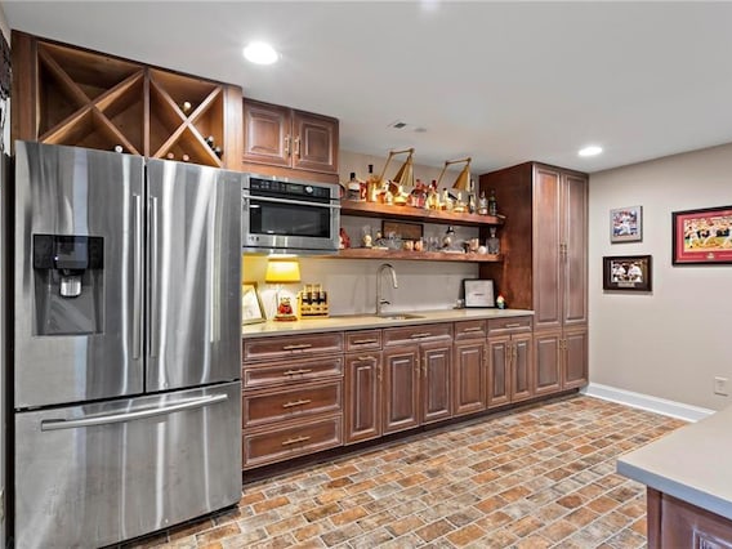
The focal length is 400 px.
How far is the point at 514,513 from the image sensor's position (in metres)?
2.27

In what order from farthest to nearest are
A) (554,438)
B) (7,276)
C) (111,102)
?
1. (554,438)
2. (111,102)
3. (7,276)

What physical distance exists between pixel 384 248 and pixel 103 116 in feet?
7.64

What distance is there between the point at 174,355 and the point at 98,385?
0.35m

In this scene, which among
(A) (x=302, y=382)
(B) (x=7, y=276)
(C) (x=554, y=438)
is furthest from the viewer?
(C) (x=554, y=438)

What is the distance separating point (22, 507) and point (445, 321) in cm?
284

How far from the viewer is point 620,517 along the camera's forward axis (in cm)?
225

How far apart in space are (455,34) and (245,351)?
208 cm

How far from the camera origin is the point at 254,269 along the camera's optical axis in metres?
3.14

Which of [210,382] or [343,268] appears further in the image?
[343,268]

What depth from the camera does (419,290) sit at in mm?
4175

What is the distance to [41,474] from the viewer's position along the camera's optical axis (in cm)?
174

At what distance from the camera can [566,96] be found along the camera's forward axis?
263 cm

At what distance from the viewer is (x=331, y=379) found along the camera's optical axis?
2.78m

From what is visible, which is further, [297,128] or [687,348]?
[687,348]

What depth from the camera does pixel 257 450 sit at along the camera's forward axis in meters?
2.47

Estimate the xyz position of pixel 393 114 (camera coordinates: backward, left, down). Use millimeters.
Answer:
(-2902, -197, -1163)

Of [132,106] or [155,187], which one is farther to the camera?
[132,106]

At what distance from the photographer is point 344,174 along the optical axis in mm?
3771

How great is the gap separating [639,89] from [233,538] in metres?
3.48

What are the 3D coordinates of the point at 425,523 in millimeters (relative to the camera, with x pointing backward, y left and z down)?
(-2151, -318, 1337)

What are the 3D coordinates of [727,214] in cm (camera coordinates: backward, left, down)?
(-355, -312, -52)

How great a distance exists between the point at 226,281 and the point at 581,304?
13.0 ft
